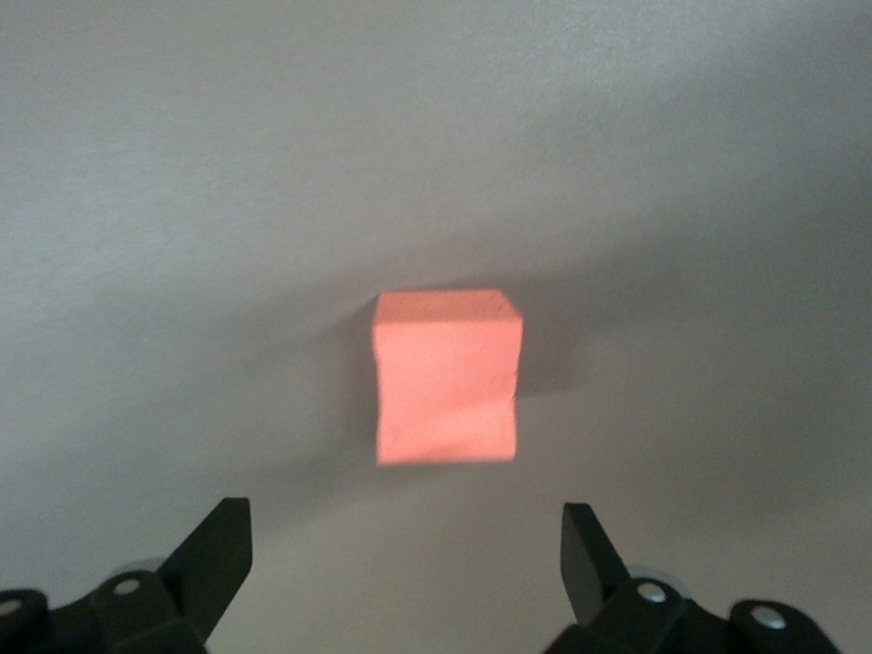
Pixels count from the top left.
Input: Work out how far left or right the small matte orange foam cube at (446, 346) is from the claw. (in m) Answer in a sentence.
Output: The side-to-side move that centers the gripper on the small matte orange foam cube at (446, 346) is 0.013 m right.
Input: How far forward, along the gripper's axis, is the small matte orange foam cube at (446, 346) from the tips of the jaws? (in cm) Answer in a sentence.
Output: Looking down the gripper's axis, the fingertips are behind the small matte orange foam cube at (446, 346) by 4.9 cm.
